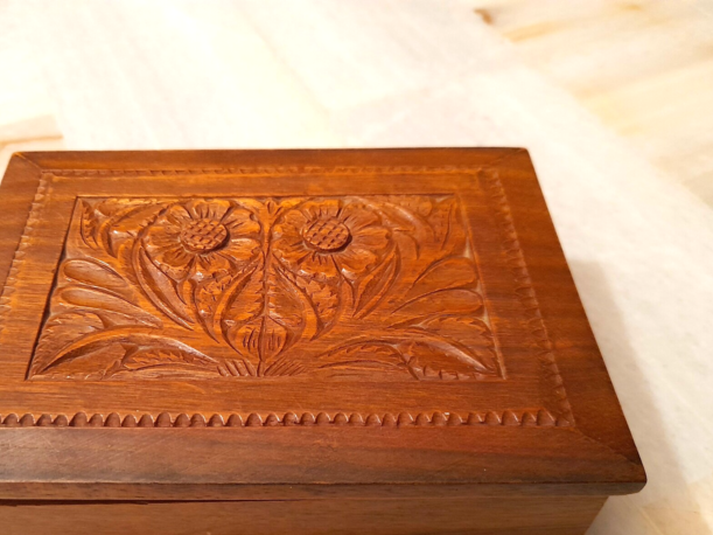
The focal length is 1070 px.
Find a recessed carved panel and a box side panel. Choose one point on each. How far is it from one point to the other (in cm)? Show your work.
Recessed carved panel: at (267, 290), depth ≈ 32.6 cm
Box side panel: at (264, 525), depth ≈ 31.0 cm
Gap in the image plane ≈ 6.9 cm
Depth gap = 32.6 - 31.0 = 1.6 cm
Total distance = sqrt(gap in the image plane^2 + depth gap^2) = sqrt(6.9^2 + 1.6^2) = 7.1 cm
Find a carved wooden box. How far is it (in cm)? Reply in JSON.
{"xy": [267, 370], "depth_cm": 30.5}
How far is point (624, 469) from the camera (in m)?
0.286
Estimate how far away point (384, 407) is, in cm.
29.6
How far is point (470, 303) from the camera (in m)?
0.322
